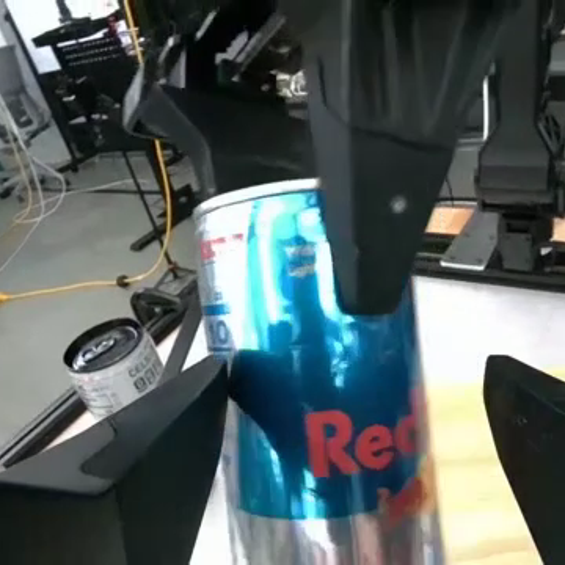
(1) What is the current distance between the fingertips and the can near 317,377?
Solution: 0.3 inches
